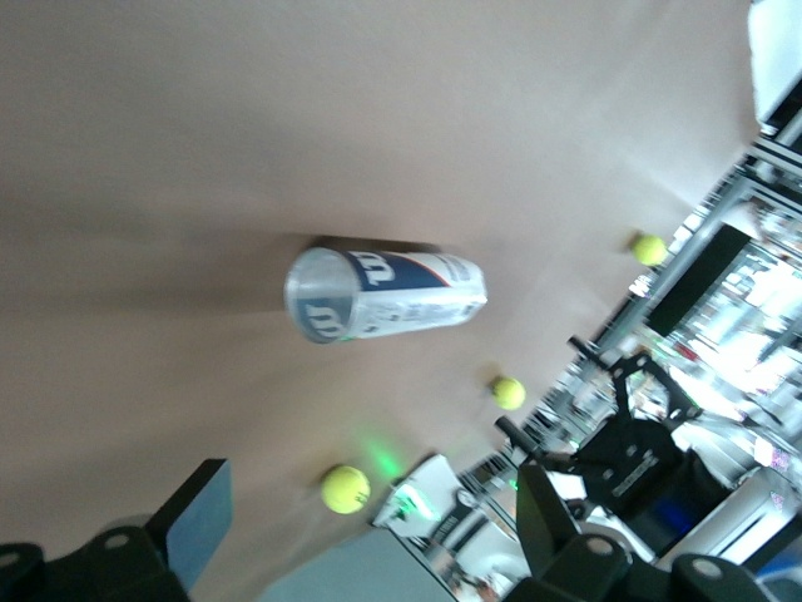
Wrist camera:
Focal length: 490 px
Where is the can near column 343, row 295 left-right relative to the gripper fingers, and how far?
Best guess: 3.4 cm to the left.
Would the gripper still be short of the can near column 343, row 295 after advancing 10 cm in the direction it points?
yes
In the gripper's frame of reference, is the can near column 343, row 295 up or down from the jaws' axis, and how much?
Jog 5.3 cm up.
